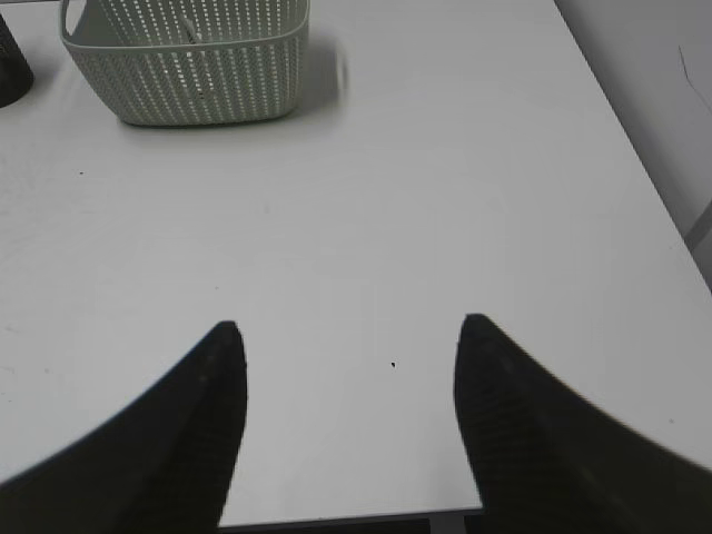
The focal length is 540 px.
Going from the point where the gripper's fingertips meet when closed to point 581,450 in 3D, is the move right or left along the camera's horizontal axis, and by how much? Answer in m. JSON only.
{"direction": "right", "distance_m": 0.030}

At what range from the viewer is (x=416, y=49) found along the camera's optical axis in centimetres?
57.6

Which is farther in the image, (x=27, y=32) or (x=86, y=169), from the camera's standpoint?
(x=27, y=32)

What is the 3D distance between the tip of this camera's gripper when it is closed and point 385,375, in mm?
242

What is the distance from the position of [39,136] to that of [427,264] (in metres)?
0.377

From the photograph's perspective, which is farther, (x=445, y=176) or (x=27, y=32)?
(x=27, y=32)

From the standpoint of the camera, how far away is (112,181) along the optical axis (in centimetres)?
46.9

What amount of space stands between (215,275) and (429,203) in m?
0.179

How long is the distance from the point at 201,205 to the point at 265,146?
83mm

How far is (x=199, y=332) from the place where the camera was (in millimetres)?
378

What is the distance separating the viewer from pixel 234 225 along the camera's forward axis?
43.6cm

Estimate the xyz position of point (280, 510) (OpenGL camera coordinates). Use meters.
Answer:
(-0.043, -0.148, -0.309)

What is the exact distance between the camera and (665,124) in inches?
19.03

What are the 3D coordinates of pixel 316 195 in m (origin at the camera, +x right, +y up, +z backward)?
(-0.035, 0.042, -0.453)

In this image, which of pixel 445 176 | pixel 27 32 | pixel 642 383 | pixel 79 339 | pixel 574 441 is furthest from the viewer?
pixel 27 32

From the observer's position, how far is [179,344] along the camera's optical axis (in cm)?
37.2

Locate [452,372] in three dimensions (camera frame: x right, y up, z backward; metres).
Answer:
(0.061, -0.082, -0.354)

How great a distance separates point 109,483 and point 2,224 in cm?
45.8

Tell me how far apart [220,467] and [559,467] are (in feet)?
0.200

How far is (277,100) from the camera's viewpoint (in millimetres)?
492

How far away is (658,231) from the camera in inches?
16.54

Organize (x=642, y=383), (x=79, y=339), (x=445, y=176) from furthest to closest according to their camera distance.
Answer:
(x=445, y=176) > (x=79, y=339) > (x=642, y=383)

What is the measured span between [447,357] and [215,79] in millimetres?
296

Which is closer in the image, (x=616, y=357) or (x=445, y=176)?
(x=616, y=357)

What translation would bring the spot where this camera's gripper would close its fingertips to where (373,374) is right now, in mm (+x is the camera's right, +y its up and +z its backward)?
(11, -58, -234)

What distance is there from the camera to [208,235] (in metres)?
0.430

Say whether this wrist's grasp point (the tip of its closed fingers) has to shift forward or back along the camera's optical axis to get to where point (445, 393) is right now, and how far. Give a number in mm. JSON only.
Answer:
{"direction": "forward", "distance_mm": 225}
